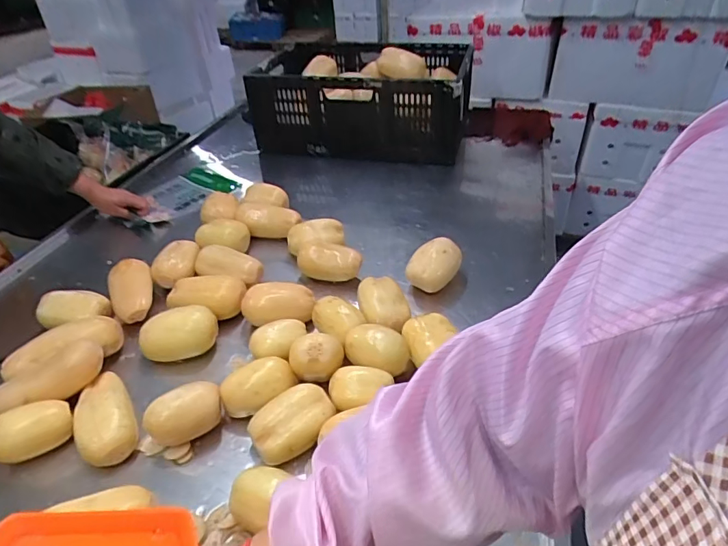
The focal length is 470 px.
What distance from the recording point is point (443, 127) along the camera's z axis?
1.18 m

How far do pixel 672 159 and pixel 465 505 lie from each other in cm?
24.6

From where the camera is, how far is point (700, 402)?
0.22 meters

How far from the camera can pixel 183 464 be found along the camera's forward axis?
62.2 cm

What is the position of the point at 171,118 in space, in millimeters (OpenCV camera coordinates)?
(-1044, -840, 2554)

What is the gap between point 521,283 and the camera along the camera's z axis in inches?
32.83

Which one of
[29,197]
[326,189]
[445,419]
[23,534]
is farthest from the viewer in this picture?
[29,197]

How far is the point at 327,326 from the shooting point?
732mm

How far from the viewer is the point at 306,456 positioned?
2.007ft

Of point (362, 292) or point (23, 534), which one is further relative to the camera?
point (362, 292)

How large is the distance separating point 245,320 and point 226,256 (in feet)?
0.44

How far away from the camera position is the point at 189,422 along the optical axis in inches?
24.35

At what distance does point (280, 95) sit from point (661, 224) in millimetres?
1091

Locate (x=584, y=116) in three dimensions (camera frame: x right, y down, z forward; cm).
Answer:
(73.2, -51.8, 156.2)

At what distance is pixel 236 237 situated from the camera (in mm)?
941

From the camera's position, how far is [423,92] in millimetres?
1078

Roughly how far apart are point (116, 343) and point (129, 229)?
0.40 metres

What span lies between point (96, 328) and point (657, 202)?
77.4cm

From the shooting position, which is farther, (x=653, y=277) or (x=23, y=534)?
(x=23, y=534)

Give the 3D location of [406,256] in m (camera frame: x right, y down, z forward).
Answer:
(0.085, -0.033, 0.940)

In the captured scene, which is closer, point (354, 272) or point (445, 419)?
point (445, 419)

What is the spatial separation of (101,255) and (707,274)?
118.8 cm

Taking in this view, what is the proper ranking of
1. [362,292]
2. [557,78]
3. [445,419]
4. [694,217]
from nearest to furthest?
[694,217], [445,419], [362,292], [557,78]
